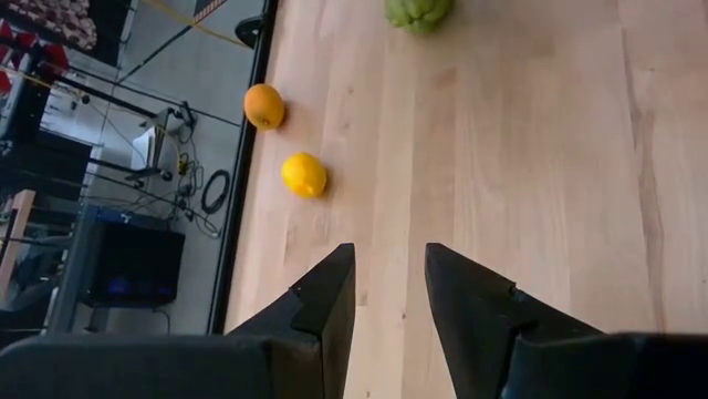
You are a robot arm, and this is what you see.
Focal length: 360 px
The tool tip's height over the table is 21.7 centimeters.
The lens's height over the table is 31.0 centimeters.
